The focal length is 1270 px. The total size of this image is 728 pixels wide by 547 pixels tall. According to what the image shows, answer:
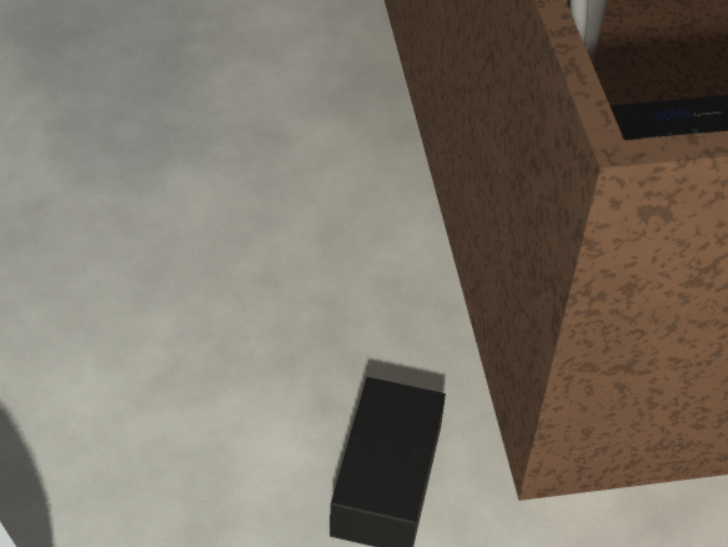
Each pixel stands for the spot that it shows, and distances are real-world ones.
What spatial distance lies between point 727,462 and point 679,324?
0.409 ft

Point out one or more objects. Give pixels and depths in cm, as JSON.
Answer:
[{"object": "box", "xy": [387, 466], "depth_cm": 56.7}]

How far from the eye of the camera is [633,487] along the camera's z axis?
0.60 metres

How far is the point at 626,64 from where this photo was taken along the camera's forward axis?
30.91 inches

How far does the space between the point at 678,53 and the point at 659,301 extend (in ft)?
1.15

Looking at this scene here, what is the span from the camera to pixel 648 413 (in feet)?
1.81

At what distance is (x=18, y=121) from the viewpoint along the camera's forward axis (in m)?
0.74

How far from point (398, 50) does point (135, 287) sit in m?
0.24

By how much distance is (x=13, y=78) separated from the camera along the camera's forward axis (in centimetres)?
76.5

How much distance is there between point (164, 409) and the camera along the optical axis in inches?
24.33

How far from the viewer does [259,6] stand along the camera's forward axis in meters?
0.81

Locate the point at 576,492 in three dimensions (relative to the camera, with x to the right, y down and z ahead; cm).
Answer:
(9.8, 10.2, 59.5)

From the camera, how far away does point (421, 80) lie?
2.372 ft

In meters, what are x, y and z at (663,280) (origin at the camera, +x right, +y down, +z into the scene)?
(0.112, 0.003, 0.477)

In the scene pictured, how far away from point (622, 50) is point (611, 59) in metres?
0.01
